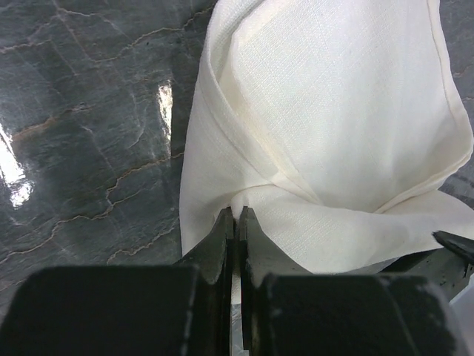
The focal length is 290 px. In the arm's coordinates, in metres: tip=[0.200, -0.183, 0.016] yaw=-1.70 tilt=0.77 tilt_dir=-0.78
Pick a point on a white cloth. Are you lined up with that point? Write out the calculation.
White cloth: at (329, 126)
Where the gripper would land, going straight down: (229, 209)
Error right in the picture ~ 0.070 m
Error up in the picture ~ 0.039 m
Picture right, in the arm's axes = (cos(yaw), sin(yaw)) = (cos(-1.70), sin(-1.70)) = (-0.129, -0.992)
Picture up, in the arm's axes = (-sin(yaw), cos(yaw)) = (0.992, -0.129)
Move = error right * picture right + error up * picture up = 0.070 * (-0.129, -0.992) + 0.039 * (0.992, -0.129) = (0.030, -0.074) m
New position = tip + move = (0.200, -0.183) + (0.030, -0.074) = (0.230, -0.257) m
Distance to move = sqrt(0.030**2 + (-0.074)**2) = 0.080 m
Lined up (within 0.02 m)? 0.080 >= 0.02, so no
